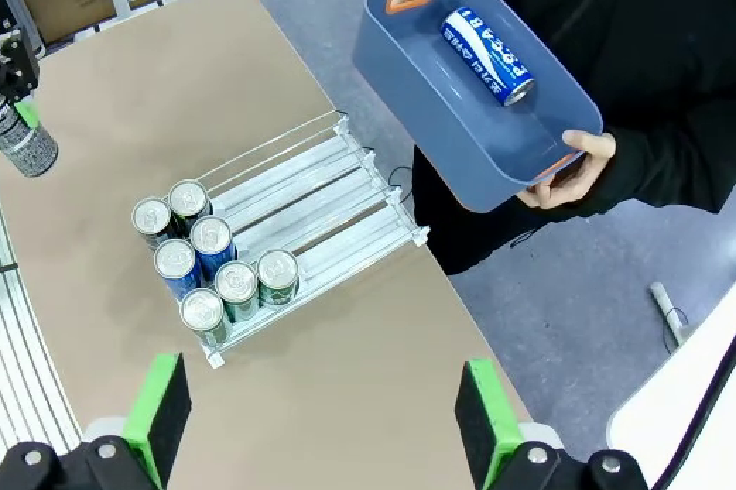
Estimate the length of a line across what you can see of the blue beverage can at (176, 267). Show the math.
Real span ≈ 4.9 cm
Endpoints: (163, 277), (196, 255)
Apparent span = √((196 − 163)² + (277 − 255)²) = 40 px
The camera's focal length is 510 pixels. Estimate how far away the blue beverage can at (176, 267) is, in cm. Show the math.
Depth = focal length × real span / apparent span = 510 × 4.9 / 40 = 62.5 cm
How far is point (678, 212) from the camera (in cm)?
192.5
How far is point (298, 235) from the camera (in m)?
0.772
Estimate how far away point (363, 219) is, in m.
0.789
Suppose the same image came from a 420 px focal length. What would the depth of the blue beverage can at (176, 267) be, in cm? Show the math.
Depth = focal length × real span / apparent span = 420 × 4.9 / 40 = 51.5 cm
